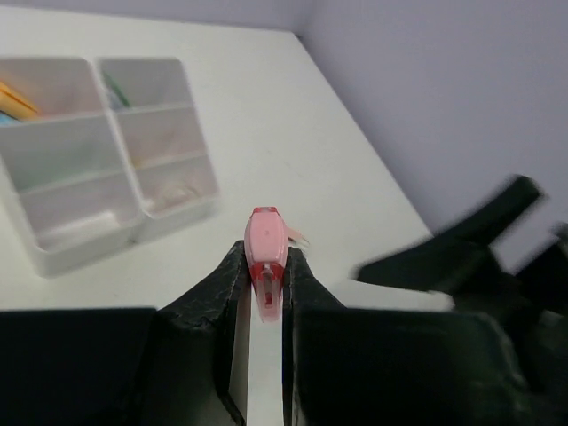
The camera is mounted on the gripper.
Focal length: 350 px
Input: I need to know which of point <502, 295> and point <375, 218> is farther from the camera.
Output: point <375, 218>
Input: Where along the depth axis is point <405, 35>, counting from the camera?
Output: roughly 69.8 cm
Input: What's the z-distance of point <15, 265> from the camera?
Output: roughly 32.6 cm
Input: For this image, determine the depth of point <358, 111>.
Output: roughly 82.0 cm
Input: Depth ordering question: point <414, 121> in front of point <135, 39> relative to the camera?
Output: no
